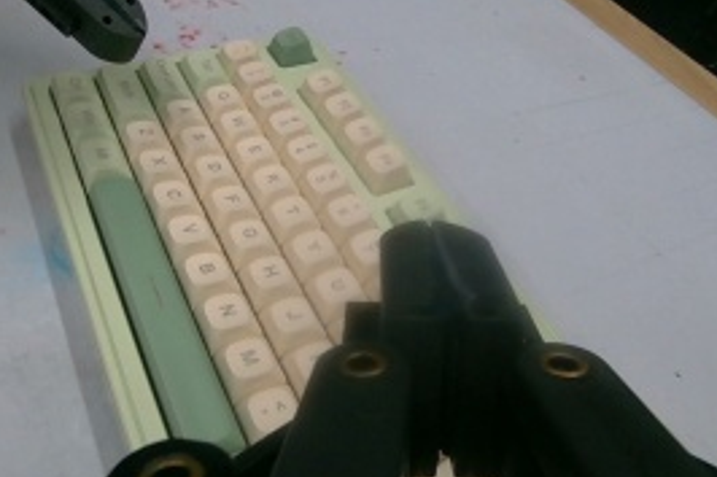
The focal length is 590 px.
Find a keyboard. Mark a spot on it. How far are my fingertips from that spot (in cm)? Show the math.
Where the fingertips would meet: pixel (427, 290), depth ~ 11.2 cm
Keyboard: pixel (233, 171), depth ~ 23.3 cm
Forward = object depth - fingertip depth = 23.3 - 11.2 = 12.1 cm
Right of the fingertips ~ -6.8 cm
Down from the fingertips ~ -4.0 cm
Distance = sqrt(forward**2 + right**2 + down**2) = sqrt(12.1**2 + (-6.8)**2 + (-4.0)**2) = 14.4 cm
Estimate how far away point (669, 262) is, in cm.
29.6
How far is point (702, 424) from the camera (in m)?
0.235
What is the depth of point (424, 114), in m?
0.337
